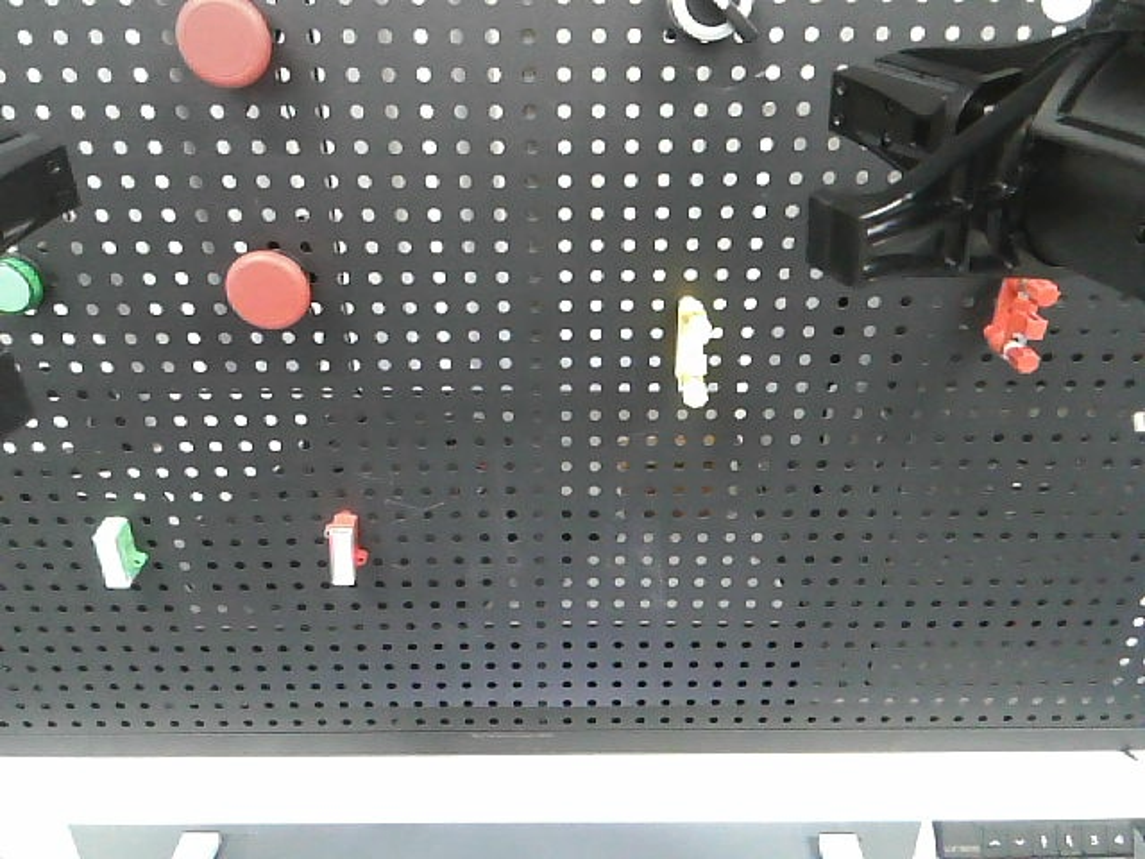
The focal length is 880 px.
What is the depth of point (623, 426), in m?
0.48
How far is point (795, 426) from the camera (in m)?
0.48
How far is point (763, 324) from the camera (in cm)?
45.4
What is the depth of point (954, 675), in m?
0.56
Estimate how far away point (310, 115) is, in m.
0.41
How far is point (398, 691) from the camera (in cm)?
56.3
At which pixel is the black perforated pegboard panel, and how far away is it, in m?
(408, 378), 0.464 m
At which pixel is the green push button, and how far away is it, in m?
(24, 292), 0.427 m
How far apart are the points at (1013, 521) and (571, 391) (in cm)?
26.7
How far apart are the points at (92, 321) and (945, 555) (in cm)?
48.7
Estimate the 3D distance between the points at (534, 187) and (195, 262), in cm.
17.3
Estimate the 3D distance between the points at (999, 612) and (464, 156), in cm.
41.1
